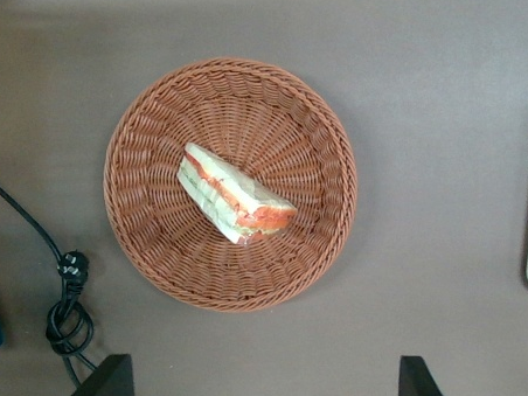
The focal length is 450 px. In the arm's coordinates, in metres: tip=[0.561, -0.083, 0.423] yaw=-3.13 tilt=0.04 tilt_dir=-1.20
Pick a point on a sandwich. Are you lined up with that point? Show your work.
Sandwich: at (233, 193)
Spot straight below the gripper: (296, 217)
Gap right in the image: about -0.063 m
Gap up in the image: about 0.038 m
Image right, in the arm's axes = (cos(yaw), sin(yaw)) = (cos(-3.13), sin(-3.13)) = (-1.000, -0.012)
Image up, in the arm's axes = (-sin(yaw), cos(yaw)) = (0.012, -1.000)
Move = gap right * image right + gap up * image up = -0.063 * (-1.000, -0.012) + 0.038 * (0.012, -1.000) = (0.063, -0.037) m
Goal = tip + move = (0.561, -0.083) + (0.063, -0.037) = (0.624, -0.120) m
Length of the move = sqrt(0.063^2 + (-0.037)^2) = 0.073 m
Lined up (within 0.02 m)? 0.073 >= 0.02, so no
